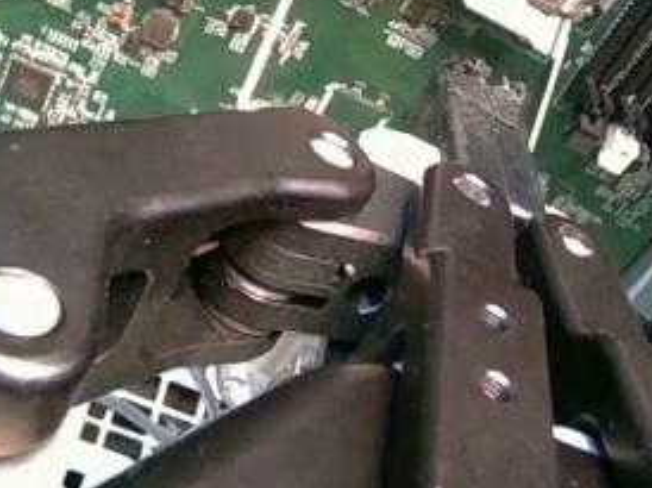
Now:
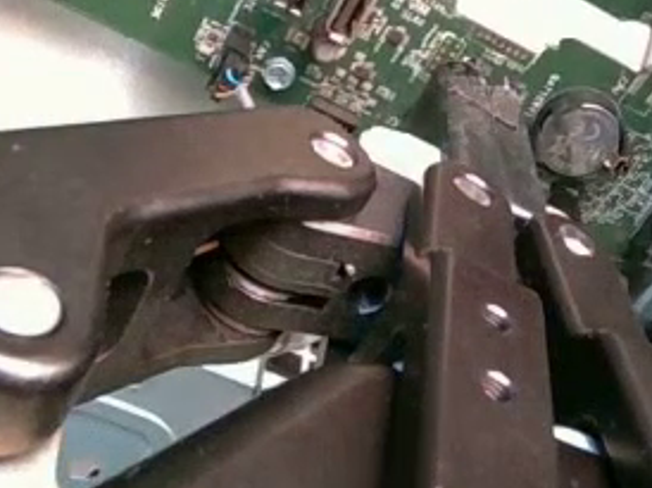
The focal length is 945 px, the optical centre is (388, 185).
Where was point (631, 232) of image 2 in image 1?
hidden
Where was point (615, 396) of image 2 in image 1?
on the gripper
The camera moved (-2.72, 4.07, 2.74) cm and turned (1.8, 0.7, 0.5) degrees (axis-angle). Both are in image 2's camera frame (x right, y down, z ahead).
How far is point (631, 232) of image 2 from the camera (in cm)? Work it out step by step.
Match in image 1: hidden, so can't triangulate
Depth ≈ 24.9 cm
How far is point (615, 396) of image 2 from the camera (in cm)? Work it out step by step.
Match in image 1: it moves with the camera, so can't triangulate
Depth ≈ 9.5 cm
